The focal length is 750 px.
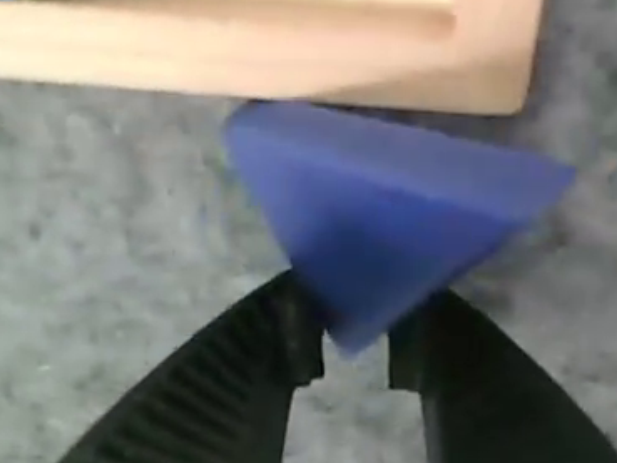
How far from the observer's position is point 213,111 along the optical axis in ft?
0.358

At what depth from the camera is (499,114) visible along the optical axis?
0.098 meters

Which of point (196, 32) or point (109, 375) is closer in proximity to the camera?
point (196, 32)

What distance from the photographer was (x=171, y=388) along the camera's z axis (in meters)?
0.101

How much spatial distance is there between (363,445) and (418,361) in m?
0.038

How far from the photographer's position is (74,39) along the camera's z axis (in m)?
0.102

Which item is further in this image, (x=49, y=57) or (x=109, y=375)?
(x=109, y=375)

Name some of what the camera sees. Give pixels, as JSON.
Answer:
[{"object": "dark blue triangle", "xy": [375, 208]}]

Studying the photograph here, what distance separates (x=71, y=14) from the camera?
10.0 cm

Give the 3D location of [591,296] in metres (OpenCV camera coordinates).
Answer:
(0.046, 0.011, 0.119)

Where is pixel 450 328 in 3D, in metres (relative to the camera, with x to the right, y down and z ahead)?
(0.021, 0.015, 0.112)

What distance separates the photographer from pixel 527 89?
96 millimetres

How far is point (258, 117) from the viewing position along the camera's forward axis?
100 mm

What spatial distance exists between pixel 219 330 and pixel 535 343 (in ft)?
0.173

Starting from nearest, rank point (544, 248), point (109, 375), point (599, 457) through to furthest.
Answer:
point (599, 457)
point (544, 248)
point (109, 375)

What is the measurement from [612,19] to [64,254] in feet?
0.300

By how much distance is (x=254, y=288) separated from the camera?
12.7cm

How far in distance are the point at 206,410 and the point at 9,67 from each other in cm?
5.2
